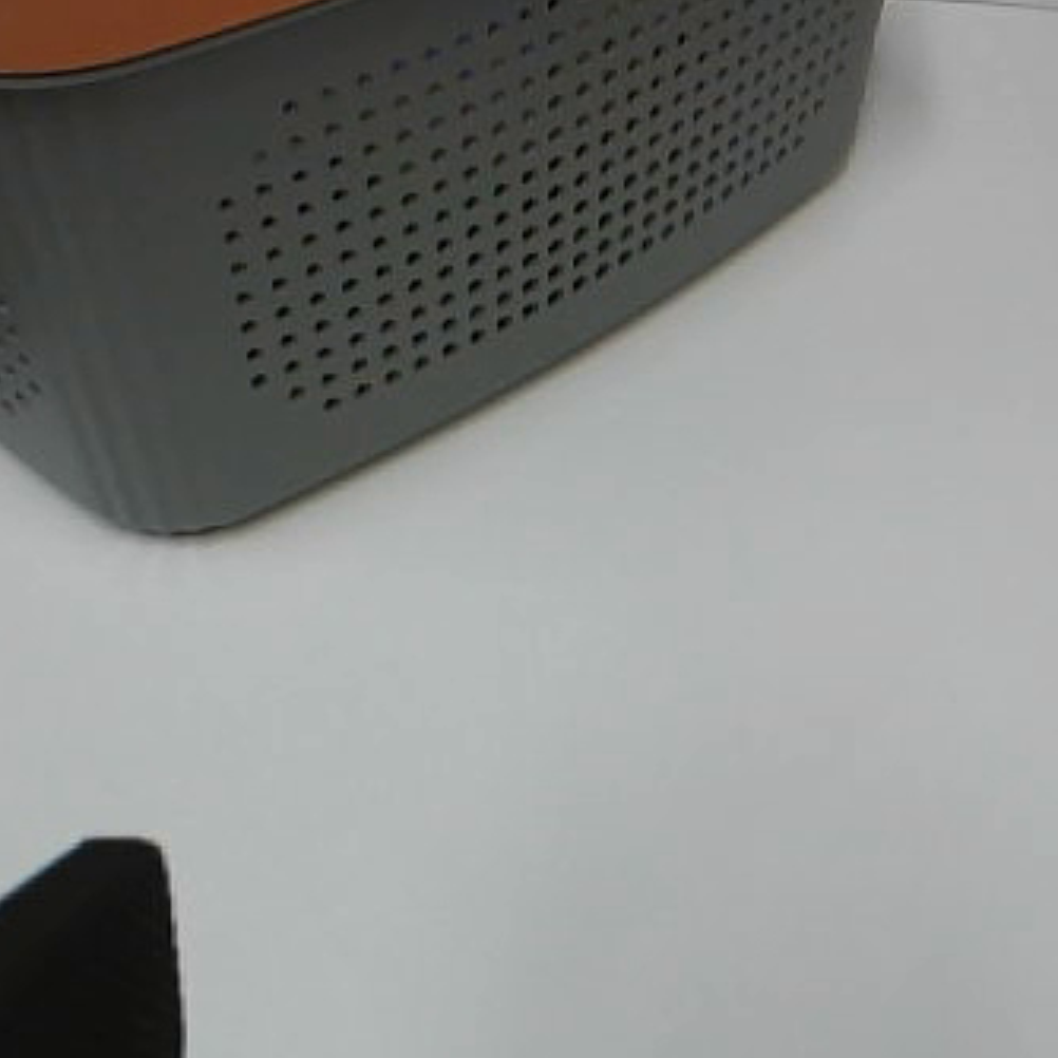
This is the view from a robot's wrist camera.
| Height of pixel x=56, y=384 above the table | 2.6 in |
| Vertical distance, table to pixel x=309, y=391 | 1.9 in |
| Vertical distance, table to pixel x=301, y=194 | 4.6 in |
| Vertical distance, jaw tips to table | 9.8 in |
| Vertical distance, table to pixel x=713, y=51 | 4.0 in |
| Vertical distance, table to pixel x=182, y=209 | 4.9 in |
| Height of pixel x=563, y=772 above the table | 0.0 in |
